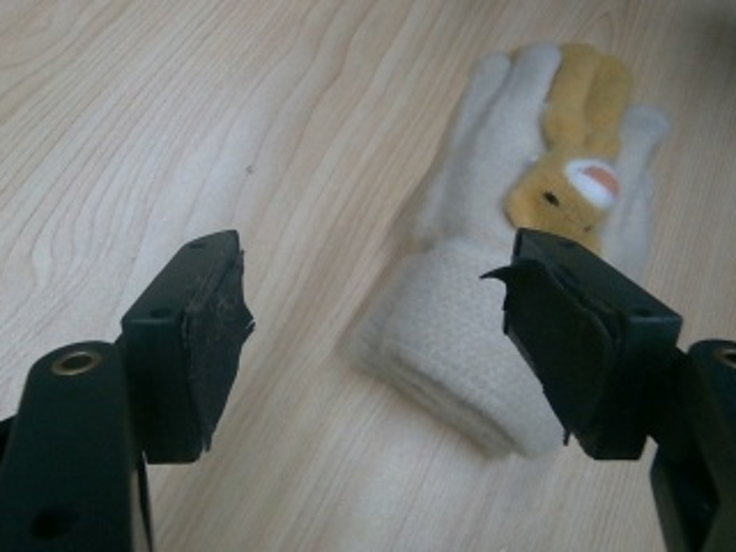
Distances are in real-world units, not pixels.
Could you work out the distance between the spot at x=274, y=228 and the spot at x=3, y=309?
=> Roughly 10.6 cm.
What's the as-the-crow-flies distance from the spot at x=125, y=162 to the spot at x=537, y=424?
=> Roughly 19.2 cm.
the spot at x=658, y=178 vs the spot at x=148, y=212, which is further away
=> The spot at x=658, y=178.
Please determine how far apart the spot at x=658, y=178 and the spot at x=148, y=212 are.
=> Roughly 25.0 cm.
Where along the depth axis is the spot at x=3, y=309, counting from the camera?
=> Roughly 17.8 cm.
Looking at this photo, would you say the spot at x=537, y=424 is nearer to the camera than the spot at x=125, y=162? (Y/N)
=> Y.
